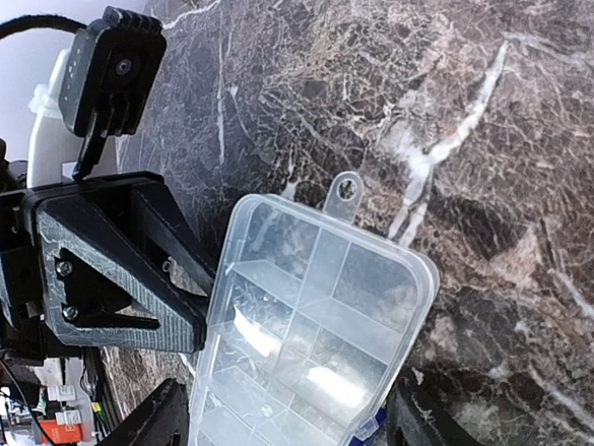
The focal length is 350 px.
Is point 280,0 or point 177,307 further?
point 280,0

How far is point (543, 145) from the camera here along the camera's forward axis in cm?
7.3

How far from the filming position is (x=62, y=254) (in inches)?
4.56

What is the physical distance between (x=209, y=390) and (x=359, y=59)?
13.9cm

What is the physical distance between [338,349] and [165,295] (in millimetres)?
59

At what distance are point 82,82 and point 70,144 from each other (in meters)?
0.042

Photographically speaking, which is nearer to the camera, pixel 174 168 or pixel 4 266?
pixel 4 266

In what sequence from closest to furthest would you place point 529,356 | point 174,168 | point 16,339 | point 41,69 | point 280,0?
point 529,356, point 280,0, point 174,168, point 16,339, point 41,69

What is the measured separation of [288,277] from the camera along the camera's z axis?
0.110 m

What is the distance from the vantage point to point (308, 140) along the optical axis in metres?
0.136

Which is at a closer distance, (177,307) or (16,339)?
(177,307)

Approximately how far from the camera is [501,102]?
0.267 feet

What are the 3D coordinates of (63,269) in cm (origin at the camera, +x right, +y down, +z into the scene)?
(-9.4, 1.9, 11.8)

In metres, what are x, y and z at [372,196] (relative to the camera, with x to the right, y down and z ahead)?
(0.025, -0.009, 0.112)

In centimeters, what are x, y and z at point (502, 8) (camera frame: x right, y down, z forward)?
(6.3, -6.5, 7.9)

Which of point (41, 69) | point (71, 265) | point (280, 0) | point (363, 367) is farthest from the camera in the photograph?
point (41, 69)

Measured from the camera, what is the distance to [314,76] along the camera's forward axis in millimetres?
136

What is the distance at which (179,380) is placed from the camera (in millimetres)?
204

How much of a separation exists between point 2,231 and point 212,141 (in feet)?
0.403

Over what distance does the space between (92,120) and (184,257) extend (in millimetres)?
68

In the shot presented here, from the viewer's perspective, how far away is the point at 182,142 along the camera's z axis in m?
0.224

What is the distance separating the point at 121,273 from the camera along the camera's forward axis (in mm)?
109

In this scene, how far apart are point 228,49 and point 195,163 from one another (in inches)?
2.90
